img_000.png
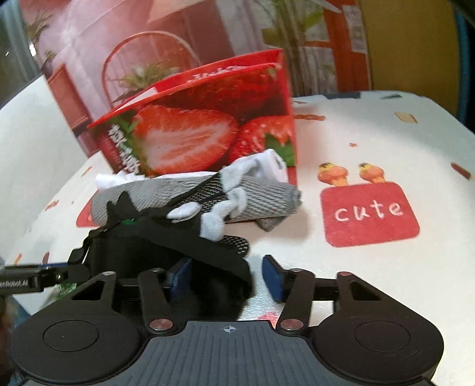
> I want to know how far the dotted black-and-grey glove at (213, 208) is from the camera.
0.191 meters
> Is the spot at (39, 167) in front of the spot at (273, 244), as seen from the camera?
no
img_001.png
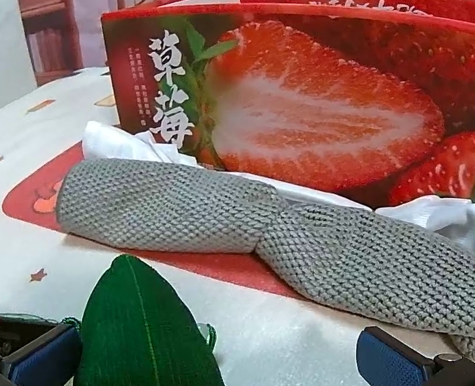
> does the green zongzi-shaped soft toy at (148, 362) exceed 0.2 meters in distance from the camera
no
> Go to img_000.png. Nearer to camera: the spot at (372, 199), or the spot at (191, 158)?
the spot at (372, 199)
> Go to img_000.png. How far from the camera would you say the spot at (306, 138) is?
0.307 meters
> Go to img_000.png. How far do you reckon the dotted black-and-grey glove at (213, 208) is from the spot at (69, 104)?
1.013 meters
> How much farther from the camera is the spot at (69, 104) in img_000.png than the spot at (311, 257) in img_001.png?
0.538 meters
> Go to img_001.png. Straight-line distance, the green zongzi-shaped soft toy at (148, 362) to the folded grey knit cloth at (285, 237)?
0.120 meters
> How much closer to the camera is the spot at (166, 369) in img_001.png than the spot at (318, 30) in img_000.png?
0.308 meters
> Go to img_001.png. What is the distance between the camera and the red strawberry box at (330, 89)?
0.243 meters
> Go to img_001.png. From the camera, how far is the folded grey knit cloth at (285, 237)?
0.219 meters
